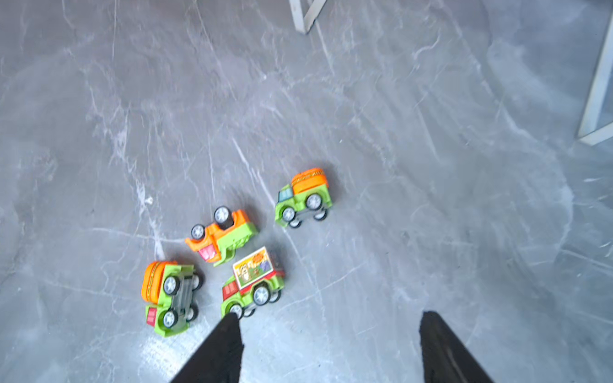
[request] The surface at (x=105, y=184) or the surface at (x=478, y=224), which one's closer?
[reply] Of the surface at (x=478, y=224) and the surface at (x=105, y=184), nearest the camera position is the surface at (x=478, y=224).
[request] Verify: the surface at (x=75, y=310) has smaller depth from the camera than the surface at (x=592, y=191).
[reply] No
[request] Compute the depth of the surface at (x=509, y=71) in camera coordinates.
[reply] The camera sees the surface at (x=509, y=71) at a depth of 27.2 cm.
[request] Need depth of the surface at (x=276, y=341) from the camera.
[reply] In camera coordinates, the surface at (x=276, y=341) has a depth of 26.3 cm.
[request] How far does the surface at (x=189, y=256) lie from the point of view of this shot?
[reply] In camera coordinates, the surface at (x=189, y=256) has a depth of 28.5 cm.
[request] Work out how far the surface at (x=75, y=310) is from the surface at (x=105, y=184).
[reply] Taking depth into account, the surface at (x=75, y=310) and the surface at (x=105, y=184) are 10.2 cm apart.
